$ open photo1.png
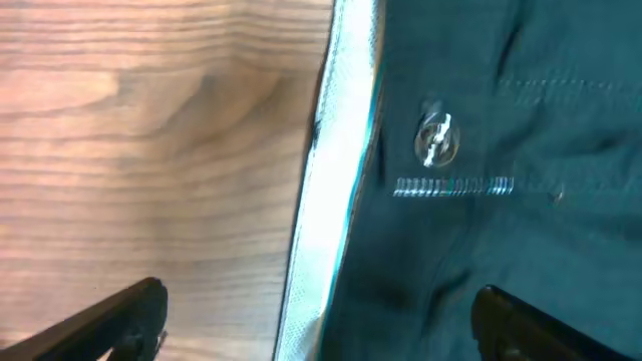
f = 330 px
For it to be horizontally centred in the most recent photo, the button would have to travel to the left.
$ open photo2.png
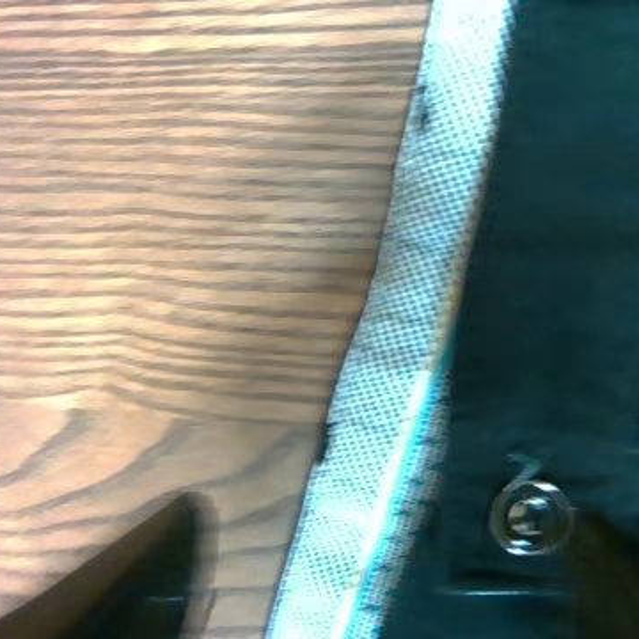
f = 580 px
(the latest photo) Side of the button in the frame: right.
